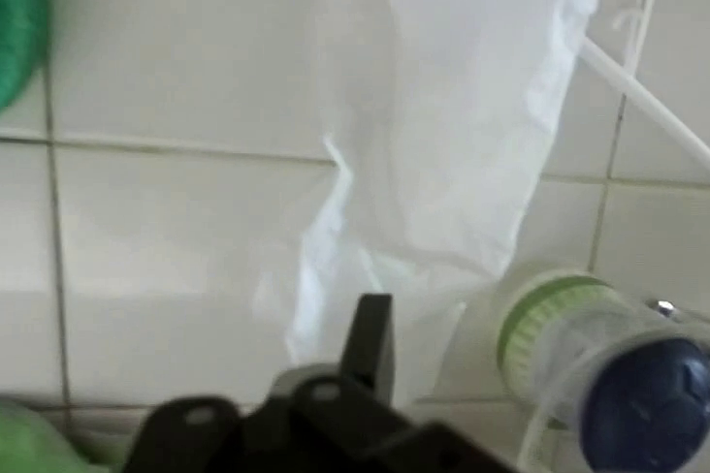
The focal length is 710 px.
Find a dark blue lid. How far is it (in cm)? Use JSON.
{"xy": [648, 408], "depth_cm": 23.8}
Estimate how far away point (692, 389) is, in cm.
24.3
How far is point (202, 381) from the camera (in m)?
0.31
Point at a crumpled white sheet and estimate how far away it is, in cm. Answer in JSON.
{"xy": [460, 104], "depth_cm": 26.2}
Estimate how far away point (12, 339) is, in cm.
28.2
